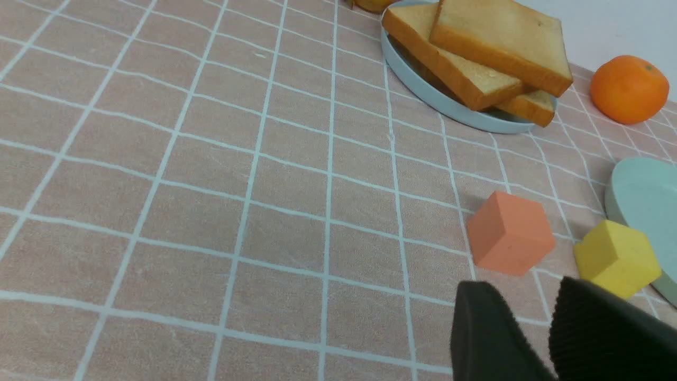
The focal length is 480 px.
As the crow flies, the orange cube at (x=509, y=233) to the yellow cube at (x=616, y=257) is 86 mm.
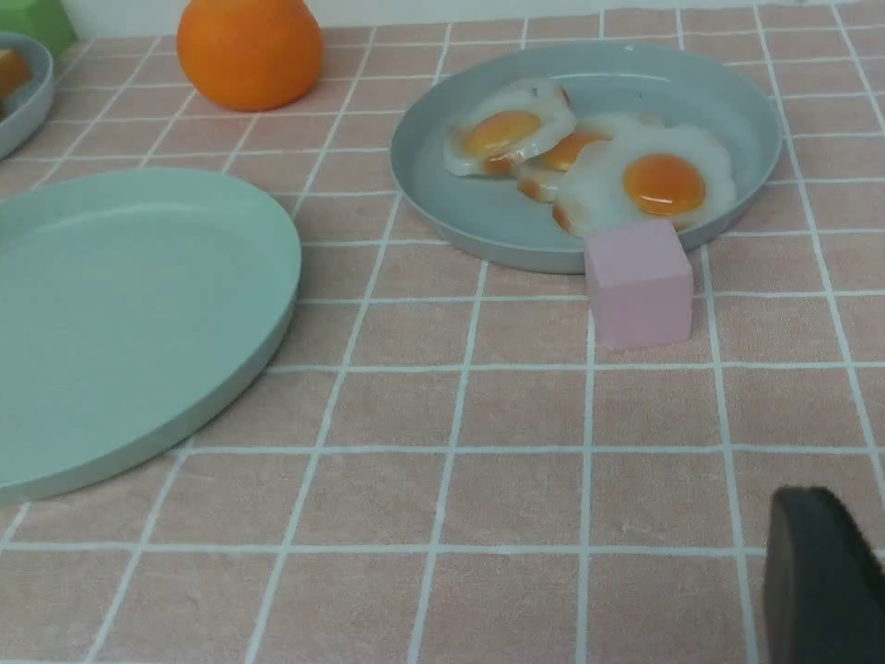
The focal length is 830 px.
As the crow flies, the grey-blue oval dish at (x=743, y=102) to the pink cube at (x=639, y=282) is 174 mm.
